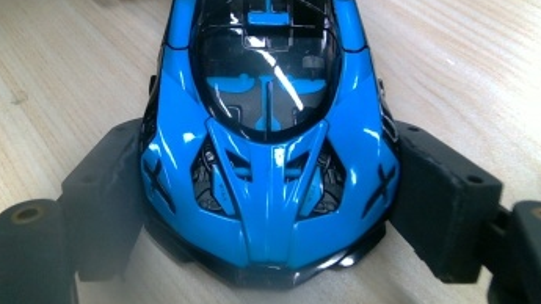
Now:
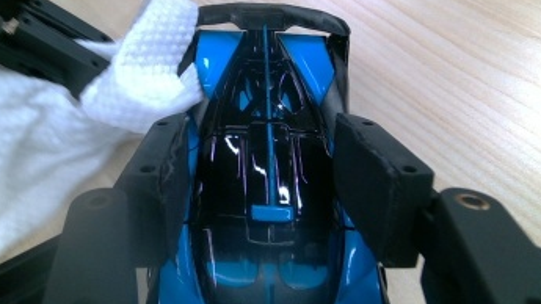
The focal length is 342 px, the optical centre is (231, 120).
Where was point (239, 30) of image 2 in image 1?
out of view
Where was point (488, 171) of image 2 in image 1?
[486, 24]
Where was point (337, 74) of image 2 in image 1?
out of view
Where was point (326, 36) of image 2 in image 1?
out of view
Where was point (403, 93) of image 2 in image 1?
out of view
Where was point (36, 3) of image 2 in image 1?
moved
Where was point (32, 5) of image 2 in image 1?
moved
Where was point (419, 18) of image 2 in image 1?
out of view
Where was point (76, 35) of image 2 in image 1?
out of view
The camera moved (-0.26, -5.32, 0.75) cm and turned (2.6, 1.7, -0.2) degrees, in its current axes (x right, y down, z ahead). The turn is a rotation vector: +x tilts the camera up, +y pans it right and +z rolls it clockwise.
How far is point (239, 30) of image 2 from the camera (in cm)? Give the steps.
In image 1: out of view, so can't triangulate
Depth ≈ 13.4 cm
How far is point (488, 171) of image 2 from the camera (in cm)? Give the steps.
In image 1: (486, 24)
Lens distortion: small
Without the rotation = (486, 24) rotated by (-2.6, -1.7, 0.2) degrees = (468, 43)
Disparity in y = 43 − 171 = -128 px
Pixels from centre = 43 − 120 = -77 px
Depth = (focal length × move down − pixels from centre × move ahead) ÷ disparity = (342 × (-5.32) − (-77) × 0.75) ÷ (-128) = (-1819.44 − (-57.75)) ÷ (-128) = -1761.69 ÷ (-128) = 13.8 cm
